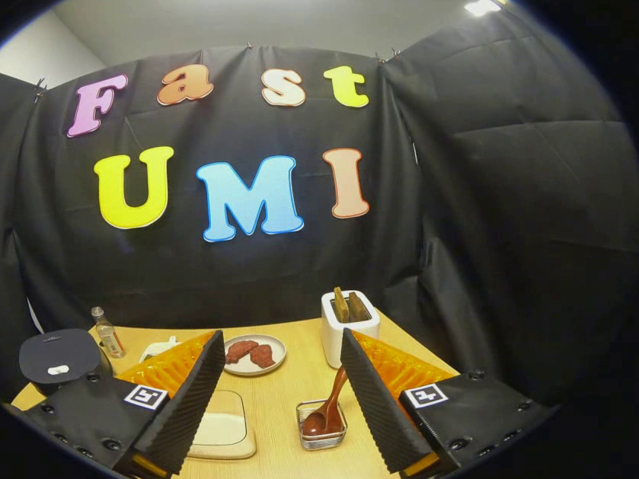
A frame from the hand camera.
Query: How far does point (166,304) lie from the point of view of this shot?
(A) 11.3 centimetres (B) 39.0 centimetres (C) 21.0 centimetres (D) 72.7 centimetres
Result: (D)
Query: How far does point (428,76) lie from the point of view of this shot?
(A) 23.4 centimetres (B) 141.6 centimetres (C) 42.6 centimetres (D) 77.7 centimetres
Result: (D)
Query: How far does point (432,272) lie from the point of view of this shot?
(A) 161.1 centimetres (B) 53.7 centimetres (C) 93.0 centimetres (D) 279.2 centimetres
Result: (C)
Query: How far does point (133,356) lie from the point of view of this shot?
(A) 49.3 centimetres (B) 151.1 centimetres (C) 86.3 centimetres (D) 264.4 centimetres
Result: (A)
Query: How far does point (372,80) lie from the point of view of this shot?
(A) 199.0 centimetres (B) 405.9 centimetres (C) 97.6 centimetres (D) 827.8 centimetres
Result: (C)
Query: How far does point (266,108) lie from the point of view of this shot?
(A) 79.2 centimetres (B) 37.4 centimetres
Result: (A)
